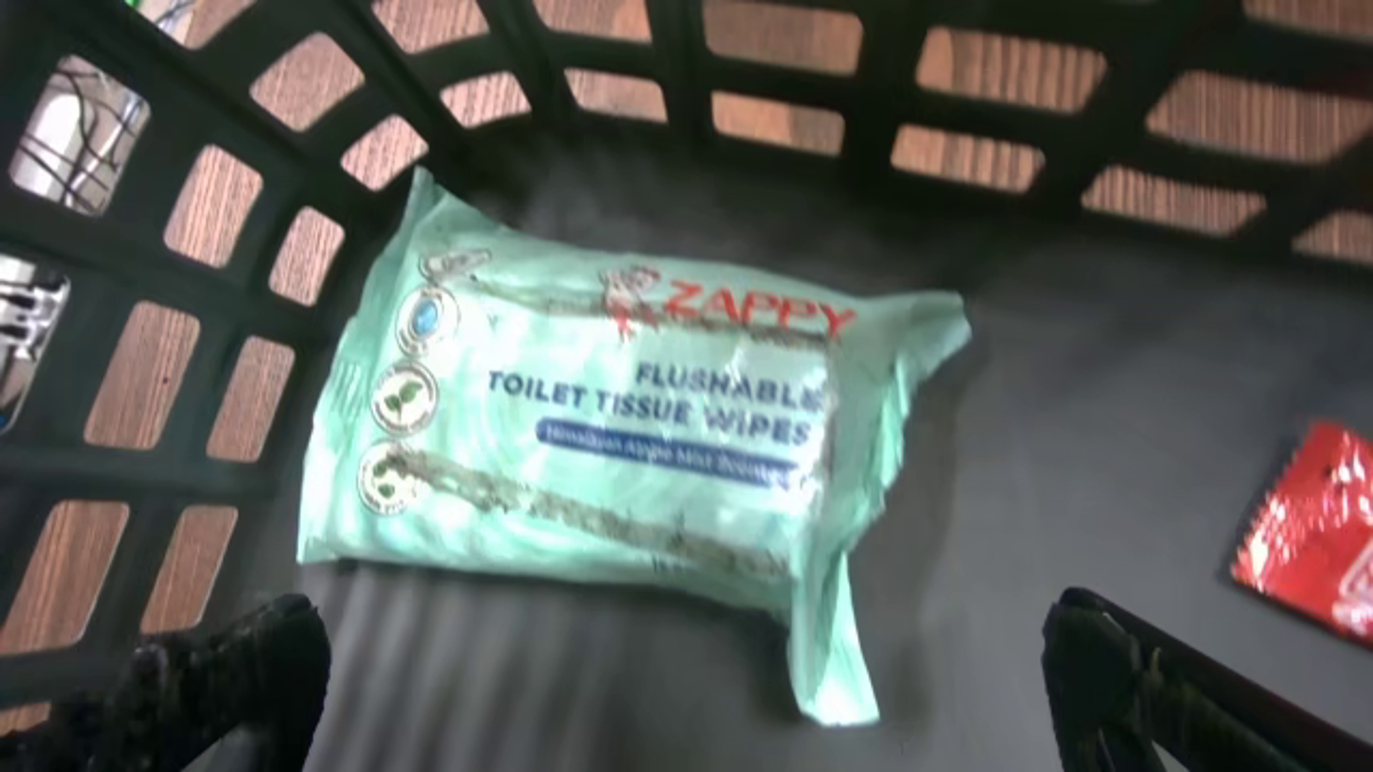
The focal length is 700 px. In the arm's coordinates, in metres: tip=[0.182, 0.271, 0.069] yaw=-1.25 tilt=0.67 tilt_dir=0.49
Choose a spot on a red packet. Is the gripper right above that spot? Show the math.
Red packet: pixel (1303, 560)
Going straight down, the gripper lands at: (705, 608)
Error right in the image ≈ 0.111 m
Error up in the image ≈ 0.010 m
Image right, in the arm's axes = (cos(yaw), sin(yaw)) = (cos(-1.25), sin(-1.25)) = (0.315, -0.949)
Image up, in the arm's axes = (-sin(yaw), cos(yaw)) = (0.949, 0.315)
Move = error right × image right + error up × image up = 0.111 × (0.315, -0.949) + 0.010 × (0.949, 0.315) = (0.044, -0.102) m
New position = tip + move = (0.182, 0.271) + (0.044, -0.102) = (0.226, 0.169) m
Length of the move = √(0.044² + (-0.102)²) = 0.111 m
Lined up (within 0.02 m)? 0.111 ≥ 0.02, so no
